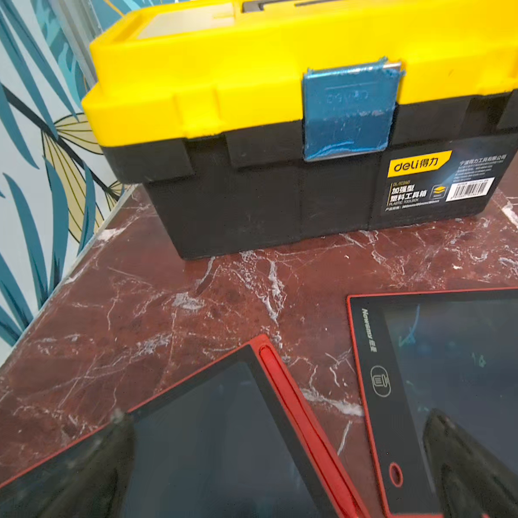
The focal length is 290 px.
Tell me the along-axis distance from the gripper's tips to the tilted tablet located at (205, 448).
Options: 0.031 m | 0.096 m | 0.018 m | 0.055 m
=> 0.055 m
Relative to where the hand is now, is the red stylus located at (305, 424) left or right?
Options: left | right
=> right
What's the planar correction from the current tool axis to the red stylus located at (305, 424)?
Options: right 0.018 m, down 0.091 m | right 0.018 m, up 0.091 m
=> right 0.018 m, down 0.091 m
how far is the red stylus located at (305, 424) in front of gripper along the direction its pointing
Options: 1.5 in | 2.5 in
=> 2.5 in
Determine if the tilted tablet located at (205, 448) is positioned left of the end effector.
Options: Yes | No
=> Yes
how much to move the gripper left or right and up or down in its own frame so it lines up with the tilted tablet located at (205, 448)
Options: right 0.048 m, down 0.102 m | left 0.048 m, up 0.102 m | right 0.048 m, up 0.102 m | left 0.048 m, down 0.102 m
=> left 0.048 m, down 0.102 m
